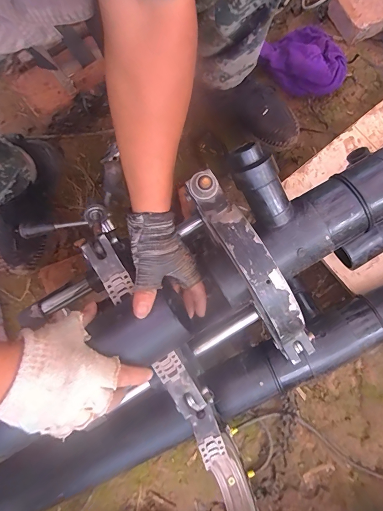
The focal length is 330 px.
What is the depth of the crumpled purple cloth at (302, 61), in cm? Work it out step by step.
Endpoints: (258, 61), (347, 61)
True size ≈ 19.9 cm
Apparent size = 347 − 258 = 89 px
Depth = focal length × true size ÷ apparent size = 330 × 19.9 ÷ 89 = 73.8 cm
